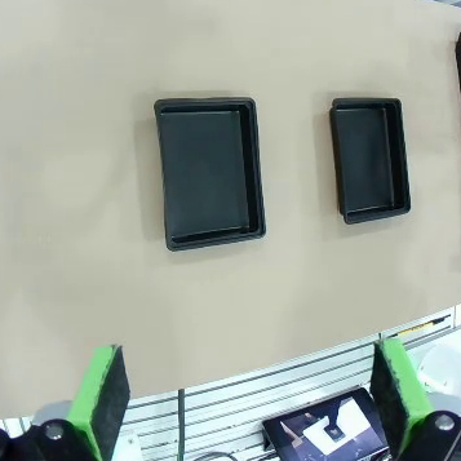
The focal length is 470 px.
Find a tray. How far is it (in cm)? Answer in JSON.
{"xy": [213, 199], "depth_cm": 62.7}
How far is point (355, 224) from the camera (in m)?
0.694
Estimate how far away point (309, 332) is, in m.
0.706
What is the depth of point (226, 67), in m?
0.625
